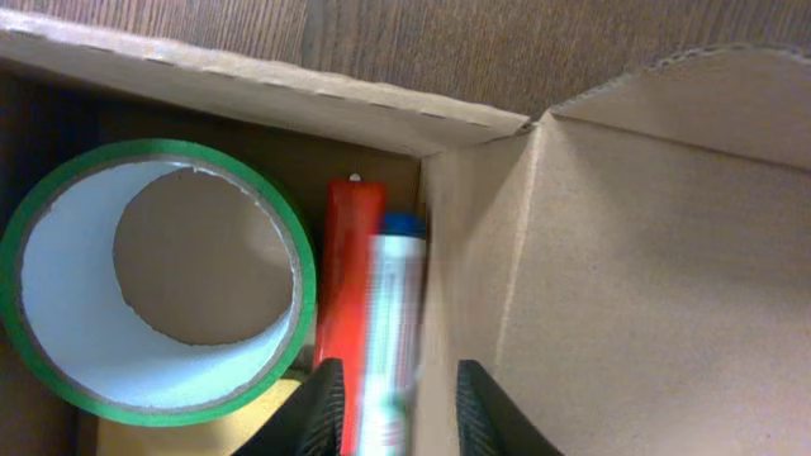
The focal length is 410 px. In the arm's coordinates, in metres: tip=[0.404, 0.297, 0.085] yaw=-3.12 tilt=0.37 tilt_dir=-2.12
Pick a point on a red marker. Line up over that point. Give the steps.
Red marker: at (345, 291)
Going straight down, the gripper lands at: (370, 304)
Error right in the image ≈ -0.009 m
Error up in the image ≈ 0.004 m
Image right, in the arm's axes = (cos(yaw), sin(yaw)) = (cos(-3.12), sin(-3.12)) = (-1.000, -0.022)
Image up, in the arm's axes = (-sin(yaw), cos(yaw)) = (0.022, -1.000)
Move = error right × image right + error up × image up = -0.009 × (-1.000, -0.022) + 0.004 × (0.022, -1.000) = (0.009, -0.004) m
New position = tip + move = (0.404, 0.297) + (0.009, -0.004) = (0.413, 0.293) m
Distance to move = √(0.009² + (-0.004)²) = 0.010 m
Lined up already (within 0.02 m)? 0.010 < 0.02, so yes
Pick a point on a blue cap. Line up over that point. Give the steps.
Blue cap: at (403, 226)
Going straight down, the gripper lands at: (370, 304)
Error right in the image ≈ 0.014 m
Error up in the image ≈ 0.028 m
Image right, in the arm's axes = (cos(yaw), sin(yaw)) = (cos(-3.12), sin(-3.12)) = (-1.000, -0.022)
Image up, in the arm's axes = (-sin(yaw), cos(yaw)) = (0.022, -1.000)
Move = error right × image right + error up × image up = 0.014 × (-1.000, -0.022) + 0.028 × (0.022, -1.000) = (-0.013, -0.028) m
New position = tip + move = (0.404, 0.297) + (-0.013, -0.028) = (0.391, 0.269) m
Distance to move = √((-0.013)² + (-0.028)²) = 0.031 m
Lined up already (within 0.02 m)? 0.031 ≥ 0.02, so no
